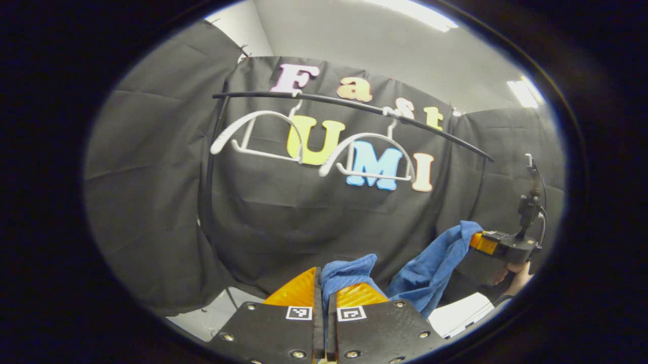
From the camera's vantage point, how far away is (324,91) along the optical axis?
0.913m

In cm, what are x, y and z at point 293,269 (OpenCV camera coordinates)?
(-20.2, 65.0, 93.9)

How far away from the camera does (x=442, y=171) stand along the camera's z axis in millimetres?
917

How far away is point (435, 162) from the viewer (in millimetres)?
912

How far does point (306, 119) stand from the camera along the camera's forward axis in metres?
0.902

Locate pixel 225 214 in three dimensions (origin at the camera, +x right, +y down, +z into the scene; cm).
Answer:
(-60.6, 20.8, 85.0)

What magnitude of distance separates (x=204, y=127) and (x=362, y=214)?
1.144m

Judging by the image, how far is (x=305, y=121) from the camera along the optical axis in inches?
35.53

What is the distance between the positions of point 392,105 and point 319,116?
49.7cm

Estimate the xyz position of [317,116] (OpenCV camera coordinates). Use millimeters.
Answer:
(-39, -483, 923)

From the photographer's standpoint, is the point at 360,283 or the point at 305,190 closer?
the point at 360,283

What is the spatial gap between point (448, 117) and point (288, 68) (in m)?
1.257

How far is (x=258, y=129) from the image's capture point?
2.800 ft

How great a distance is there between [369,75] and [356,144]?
24.47 inches

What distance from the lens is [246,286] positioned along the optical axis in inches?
39.95

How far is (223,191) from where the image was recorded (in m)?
0.829

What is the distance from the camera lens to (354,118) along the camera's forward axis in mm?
927

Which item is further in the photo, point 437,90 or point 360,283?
point 437,90

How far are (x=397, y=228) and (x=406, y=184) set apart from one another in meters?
0.332

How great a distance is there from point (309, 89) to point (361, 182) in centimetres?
77.5
